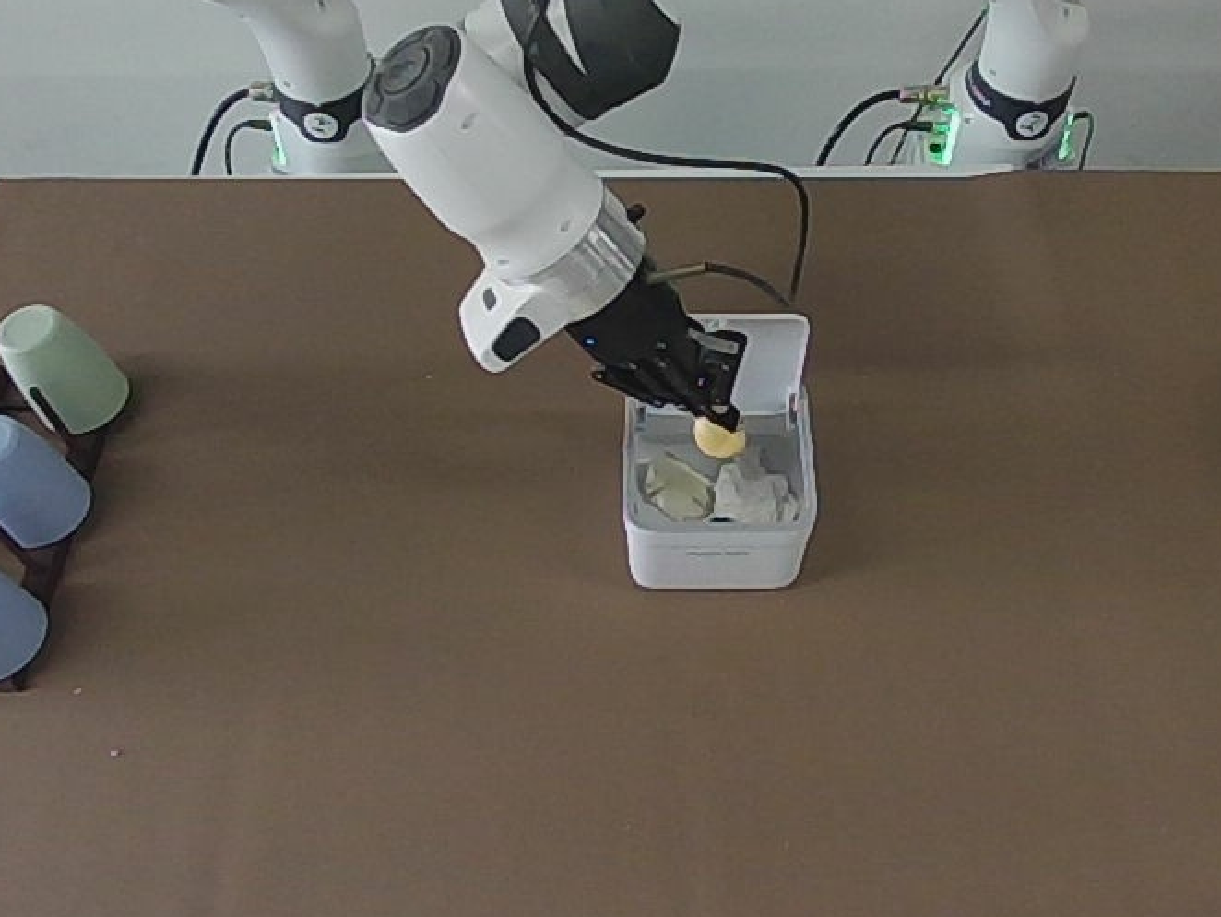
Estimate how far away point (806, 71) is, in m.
1.928
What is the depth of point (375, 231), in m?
1.191
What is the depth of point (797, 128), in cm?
202.1
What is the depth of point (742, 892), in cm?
81.8
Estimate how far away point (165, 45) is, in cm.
181.7
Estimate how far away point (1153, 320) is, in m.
1.135
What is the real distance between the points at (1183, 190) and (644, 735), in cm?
83.6
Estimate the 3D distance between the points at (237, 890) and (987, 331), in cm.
81.3
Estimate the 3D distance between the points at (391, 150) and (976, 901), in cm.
65.4
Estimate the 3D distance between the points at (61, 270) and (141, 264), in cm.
8.0
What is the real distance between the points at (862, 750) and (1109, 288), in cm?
55.6
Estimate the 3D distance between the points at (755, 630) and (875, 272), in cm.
42.1
